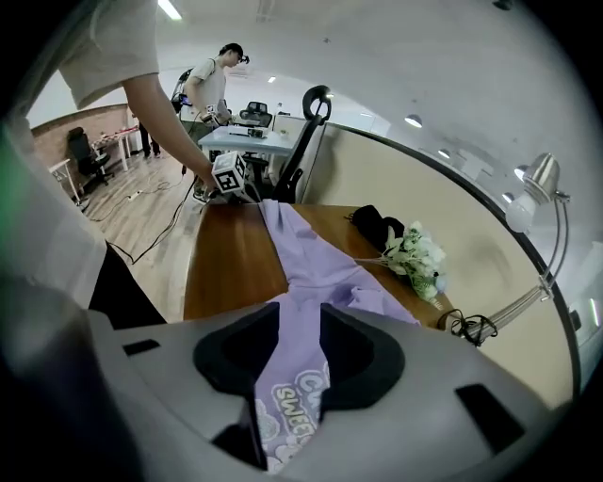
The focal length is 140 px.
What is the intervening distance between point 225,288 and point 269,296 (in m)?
0.071

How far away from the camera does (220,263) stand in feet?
0.753

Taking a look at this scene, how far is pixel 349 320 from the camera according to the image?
70 millimetres

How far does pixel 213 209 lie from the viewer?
326mm

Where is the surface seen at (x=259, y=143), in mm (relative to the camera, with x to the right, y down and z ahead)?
(-322, -719, 982)

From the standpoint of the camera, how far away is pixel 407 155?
386 millimetres

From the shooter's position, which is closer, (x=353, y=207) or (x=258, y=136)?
(x=353, y=207)

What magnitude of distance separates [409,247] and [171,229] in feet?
5.358

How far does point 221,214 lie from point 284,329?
29.2cm

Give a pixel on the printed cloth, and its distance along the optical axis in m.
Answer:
(302,274), 0.233 m

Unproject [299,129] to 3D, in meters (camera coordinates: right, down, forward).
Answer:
(-0.014, -1.035, 1.204)

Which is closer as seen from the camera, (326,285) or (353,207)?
(326,285)

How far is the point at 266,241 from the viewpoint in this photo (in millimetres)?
294

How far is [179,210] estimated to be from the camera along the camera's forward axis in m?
1.229

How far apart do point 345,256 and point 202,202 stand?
169.1cm

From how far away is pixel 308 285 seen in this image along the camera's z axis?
21.8 cm

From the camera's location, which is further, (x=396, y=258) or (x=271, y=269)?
(x=396, y=258)

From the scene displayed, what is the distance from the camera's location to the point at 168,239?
95.8 cm
